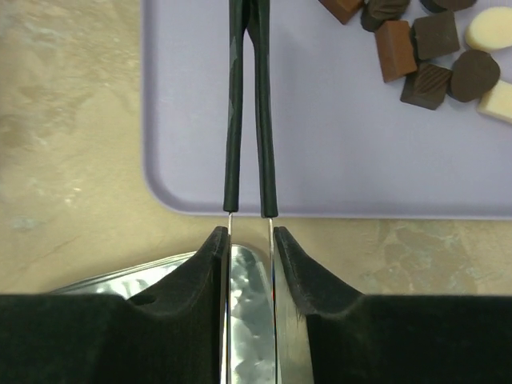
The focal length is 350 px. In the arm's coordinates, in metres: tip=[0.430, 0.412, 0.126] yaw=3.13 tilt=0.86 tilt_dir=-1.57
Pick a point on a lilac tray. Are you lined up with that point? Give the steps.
Lilac tray: pixel (379, 158)
Spot straight below the gripper: (255, 213)
Error right in the picture: about 0.090 m
Error up in the picture: about 0.040 m
Picture right, in the arm's axes = (cos(yaw), sin(yaw)) = (cos(3.13), sin(3.13)) = (-1.000, 0.012)
Picture up, in the arm's axes = (-sin(yaw), cos(yaw)) = (-0.012, -1.000)
Move = error right * picture right + error up * picture up = 0.090 * (-1.000, 0.012) + 0.040 * (-0.012, -1.000) = (-0.090, -0.039) m
Target = tip + move = (0.430, 0.412) + (-0.090, -0.039) = (0.340, 0.373) m
Distance to move = sqrt((-0.090)^2 + (-0.039)^2) = 0.098 m
Lined up (within 0.02 m)? 0.098 >= 0.02, so no
